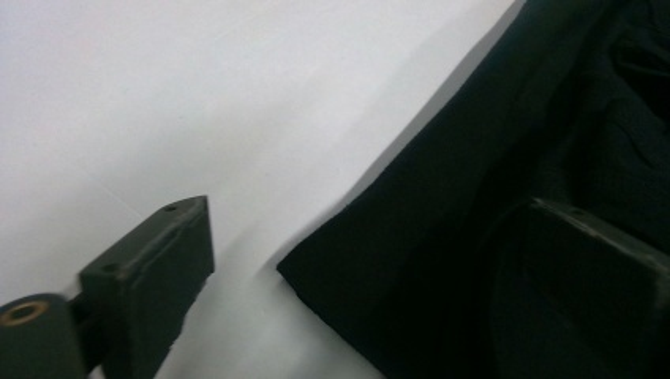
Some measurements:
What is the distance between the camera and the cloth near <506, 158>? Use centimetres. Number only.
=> 14.0
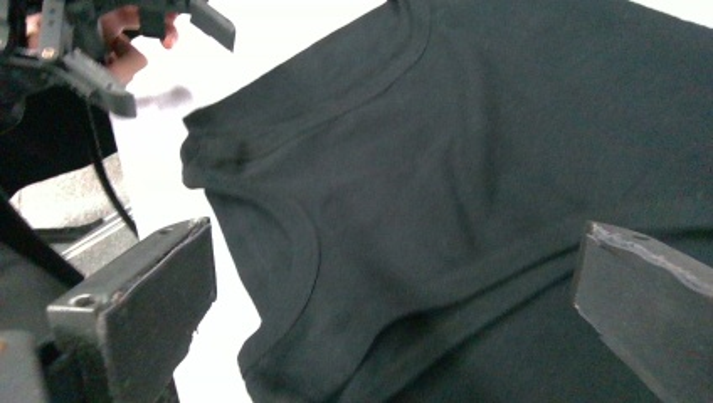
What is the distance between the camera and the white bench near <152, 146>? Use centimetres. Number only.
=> 31.2
